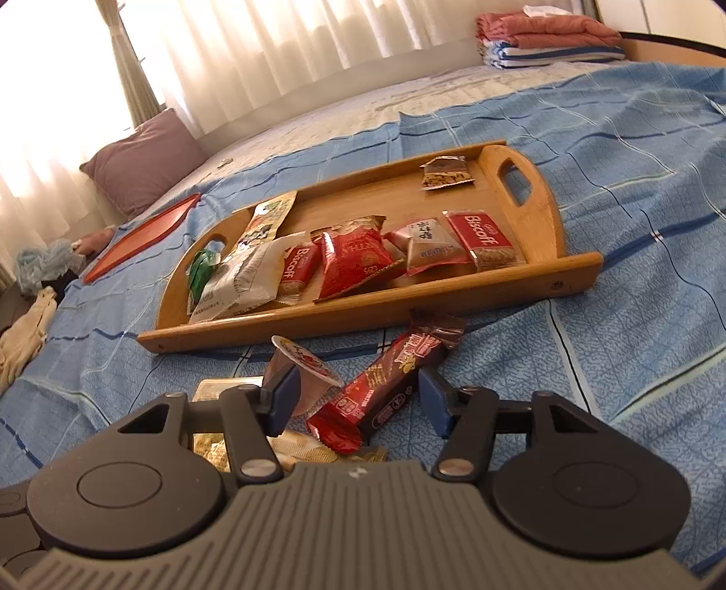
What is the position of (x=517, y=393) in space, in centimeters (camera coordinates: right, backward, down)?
(7.6, -14.6, 5.0)

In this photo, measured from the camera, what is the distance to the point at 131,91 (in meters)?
1.261

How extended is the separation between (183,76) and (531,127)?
5.812 ft

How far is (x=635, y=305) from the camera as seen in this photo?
0.149 meters

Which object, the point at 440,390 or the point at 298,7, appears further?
the point at 298,7

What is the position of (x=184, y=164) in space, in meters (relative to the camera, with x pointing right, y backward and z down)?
(-0.888, -1.474, -0.642)

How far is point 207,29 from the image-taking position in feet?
3.930

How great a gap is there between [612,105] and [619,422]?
598 millimetres

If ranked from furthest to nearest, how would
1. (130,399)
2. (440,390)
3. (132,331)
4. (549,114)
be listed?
(549,114) → (132,331) → (130,399) → (440,390)

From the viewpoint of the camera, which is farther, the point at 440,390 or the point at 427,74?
the point at 427,74

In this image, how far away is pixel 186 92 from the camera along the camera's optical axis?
142.8 cm

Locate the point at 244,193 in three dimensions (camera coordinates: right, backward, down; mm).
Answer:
(-219, -603, -185)

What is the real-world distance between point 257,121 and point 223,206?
124.1 centimetres

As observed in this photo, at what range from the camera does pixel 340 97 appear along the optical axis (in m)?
1.450

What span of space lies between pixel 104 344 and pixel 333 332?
333 millimetres

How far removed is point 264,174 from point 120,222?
1.109m

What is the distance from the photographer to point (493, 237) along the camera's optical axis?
0.726ft

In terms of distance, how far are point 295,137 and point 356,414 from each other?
1.020m

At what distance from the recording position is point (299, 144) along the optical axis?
863mm

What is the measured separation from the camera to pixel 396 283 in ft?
0.753

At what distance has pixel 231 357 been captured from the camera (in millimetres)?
247

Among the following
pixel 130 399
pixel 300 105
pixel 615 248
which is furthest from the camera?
pixel 300 105

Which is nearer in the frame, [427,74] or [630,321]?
[630,321]
